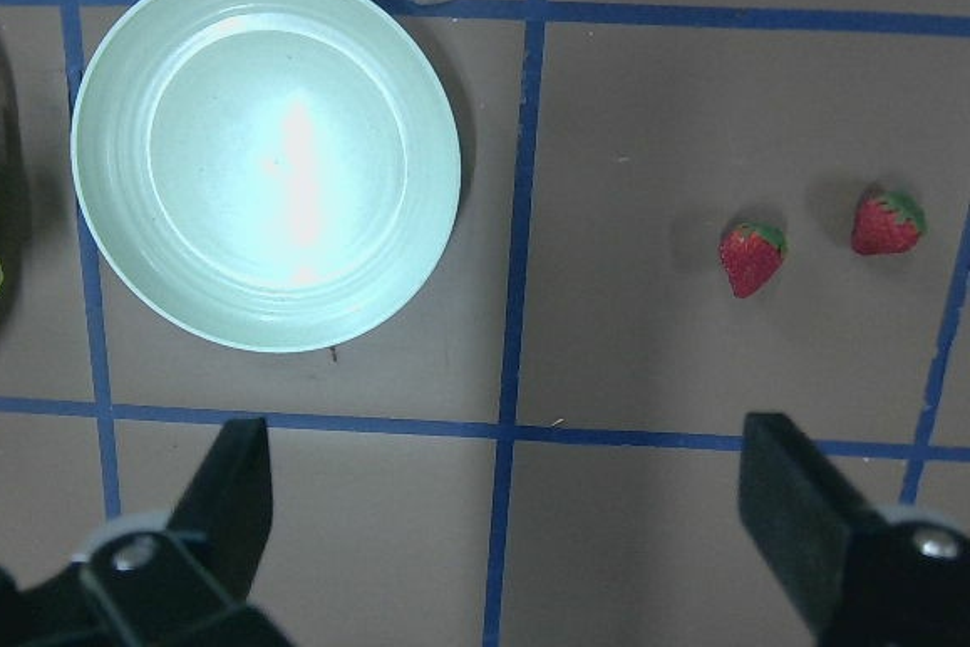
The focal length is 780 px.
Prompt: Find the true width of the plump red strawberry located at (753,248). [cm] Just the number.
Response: 3.3

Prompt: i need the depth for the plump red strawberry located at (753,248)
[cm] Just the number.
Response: 39.5

